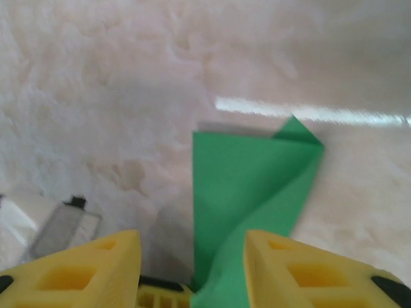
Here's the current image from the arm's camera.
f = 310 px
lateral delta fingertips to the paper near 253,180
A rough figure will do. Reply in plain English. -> About 34 millimetres to the right.
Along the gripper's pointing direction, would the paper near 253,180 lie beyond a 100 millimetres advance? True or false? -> false
